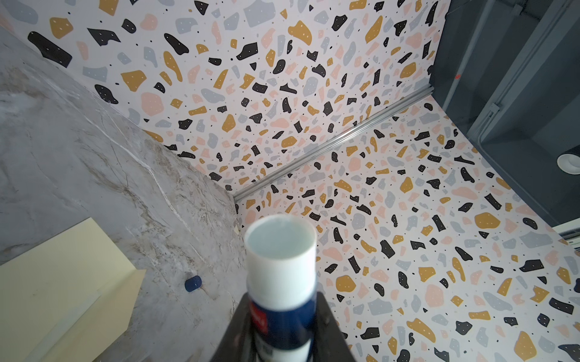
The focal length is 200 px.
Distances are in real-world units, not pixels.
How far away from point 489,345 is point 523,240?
1.016 feet

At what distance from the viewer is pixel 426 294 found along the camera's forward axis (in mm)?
633

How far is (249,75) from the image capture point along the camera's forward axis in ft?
1.844

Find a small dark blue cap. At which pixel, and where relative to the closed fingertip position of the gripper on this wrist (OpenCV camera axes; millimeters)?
(192,284), offset (-204, 139, 350)

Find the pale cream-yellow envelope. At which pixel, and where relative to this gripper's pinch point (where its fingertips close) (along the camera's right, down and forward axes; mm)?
[47, 282], offset (-294, 54, 155)

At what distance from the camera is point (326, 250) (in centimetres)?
76.5

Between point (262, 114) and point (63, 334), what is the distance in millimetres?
615

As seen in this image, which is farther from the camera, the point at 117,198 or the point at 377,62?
the point at 377,62

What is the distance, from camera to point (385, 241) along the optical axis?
0.718 m

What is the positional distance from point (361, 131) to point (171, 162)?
733 mm

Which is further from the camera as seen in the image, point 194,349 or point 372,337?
point 372,337

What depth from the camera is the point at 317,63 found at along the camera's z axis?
0.602 meters

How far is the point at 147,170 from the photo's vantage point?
0.491 metres

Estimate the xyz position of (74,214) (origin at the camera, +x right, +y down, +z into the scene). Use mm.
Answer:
(-322, 34, 308)

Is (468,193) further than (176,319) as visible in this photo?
Yes

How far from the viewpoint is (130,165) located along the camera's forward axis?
0.448 m

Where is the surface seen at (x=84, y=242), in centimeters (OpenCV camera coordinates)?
(-30.3, 7.2, 30.5)

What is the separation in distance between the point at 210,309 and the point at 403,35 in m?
0.913

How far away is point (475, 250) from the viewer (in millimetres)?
640
